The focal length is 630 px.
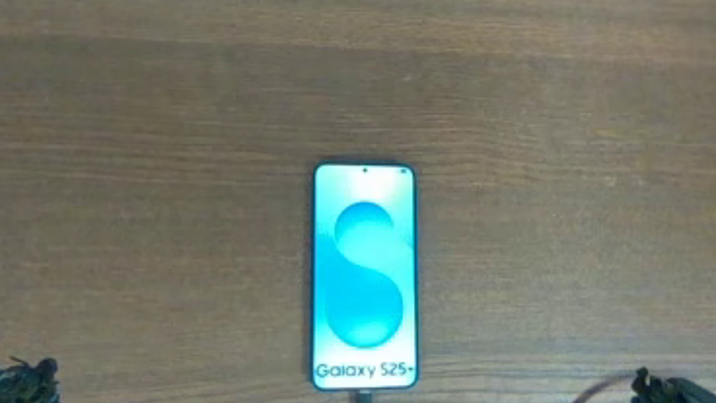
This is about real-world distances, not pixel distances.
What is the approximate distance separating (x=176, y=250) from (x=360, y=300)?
13.2 cm

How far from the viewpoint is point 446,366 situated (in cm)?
46.0

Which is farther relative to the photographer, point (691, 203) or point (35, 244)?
point (691, 203)

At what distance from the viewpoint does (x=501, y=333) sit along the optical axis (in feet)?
1.546

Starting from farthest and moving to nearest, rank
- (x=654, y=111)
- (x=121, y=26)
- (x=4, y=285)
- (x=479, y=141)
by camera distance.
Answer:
(x=654, y=111)
(x=479, y=141)
(x=121, y=26)
(x=4, y=285)

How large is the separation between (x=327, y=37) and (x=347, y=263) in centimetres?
17.2

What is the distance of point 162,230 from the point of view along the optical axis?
436mm

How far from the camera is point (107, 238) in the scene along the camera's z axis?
42.9 centimetres

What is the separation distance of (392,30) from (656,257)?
27.9 cm

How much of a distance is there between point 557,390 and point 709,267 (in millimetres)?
167

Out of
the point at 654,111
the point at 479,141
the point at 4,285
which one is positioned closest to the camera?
the point at 4,285

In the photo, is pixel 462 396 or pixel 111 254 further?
pixel 462 396

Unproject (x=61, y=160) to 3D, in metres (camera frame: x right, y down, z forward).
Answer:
(-0.202, -0.028, 0.430)

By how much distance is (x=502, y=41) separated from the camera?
1.661 ft

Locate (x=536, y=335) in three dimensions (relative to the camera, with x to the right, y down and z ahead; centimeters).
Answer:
(13.4, 10.1, 47.6)

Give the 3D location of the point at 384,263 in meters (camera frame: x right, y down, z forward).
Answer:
(0.019, 0.044, 0.452)

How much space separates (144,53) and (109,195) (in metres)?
0.105

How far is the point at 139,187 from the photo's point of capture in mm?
437

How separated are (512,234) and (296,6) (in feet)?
0.785

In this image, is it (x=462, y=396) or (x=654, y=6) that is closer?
(x=462, y=396)

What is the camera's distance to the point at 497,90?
1.638ft

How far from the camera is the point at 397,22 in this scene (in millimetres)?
491

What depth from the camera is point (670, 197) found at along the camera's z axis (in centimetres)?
51.5
